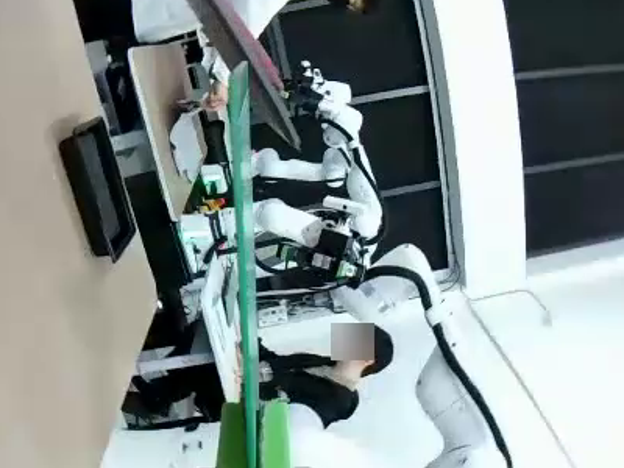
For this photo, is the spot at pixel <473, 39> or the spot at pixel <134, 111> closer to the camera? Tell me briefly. Going with the spot at pixel <134, 111>.
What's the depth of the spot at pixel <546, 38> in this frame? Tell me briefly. The spot at pixel <546, 38> sits about 443 centimetres away.
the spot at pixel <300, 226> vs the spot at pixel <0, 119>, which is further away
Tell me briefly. It would be the spot at pixel <300, 226>.
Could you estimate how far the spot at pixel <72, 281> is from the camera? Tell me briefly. Depth: 62 centimetres.
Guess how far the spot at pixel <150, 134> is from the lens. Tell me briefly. I'd estimate 175 centimetres.
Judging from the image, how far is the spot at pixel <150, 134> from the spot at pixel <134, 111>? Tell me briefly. Straight line: 23 centimetres.
